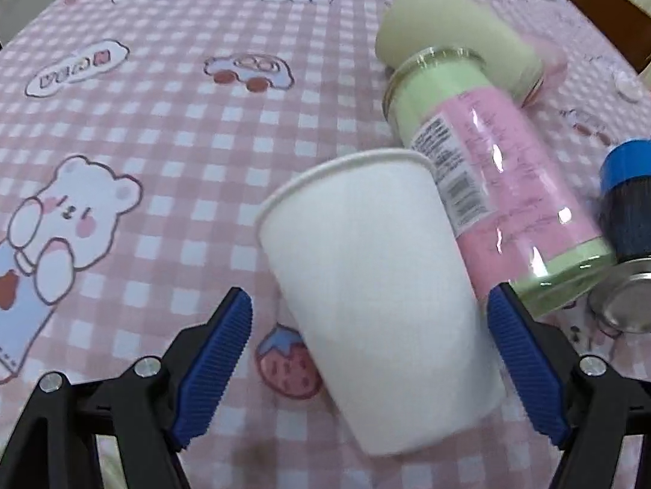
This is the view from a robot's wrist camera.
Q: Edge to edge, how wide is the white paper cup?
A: 2.2 inches
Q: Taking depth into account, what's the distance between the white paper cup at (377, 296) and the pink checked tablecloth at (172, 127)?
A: 6.6 inches
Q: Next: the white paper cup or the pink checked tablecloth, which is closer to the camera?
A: the white paper cup
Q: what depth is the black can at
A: 5.6 inches
